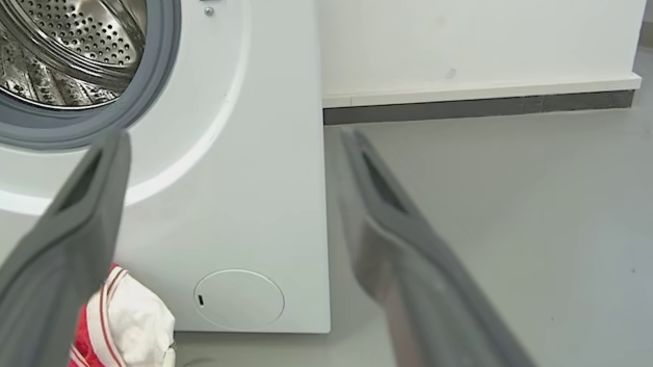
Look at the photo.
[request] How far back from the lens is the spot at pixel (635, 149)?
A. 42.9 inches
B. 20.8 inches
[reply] A. 42.9 inches
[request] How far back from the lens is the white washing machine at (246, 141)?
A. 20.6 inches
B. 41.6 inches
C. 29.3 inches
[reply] A. 20.6 inches
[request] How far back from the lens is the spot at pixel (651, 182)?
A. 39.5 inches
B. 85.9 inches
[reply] A. 39.5 inches
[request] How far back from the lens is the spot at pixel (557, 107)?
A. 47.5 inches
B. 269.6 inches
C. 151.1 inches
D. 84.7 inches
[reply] A. 47.5 inches
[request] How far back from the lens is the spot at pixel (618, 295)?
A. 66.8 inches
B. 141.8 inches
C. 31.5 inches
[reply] C. 31.5 inches
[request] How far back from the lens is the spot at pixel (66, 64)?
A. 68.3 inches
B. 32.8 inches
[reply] B. 32.8 inches
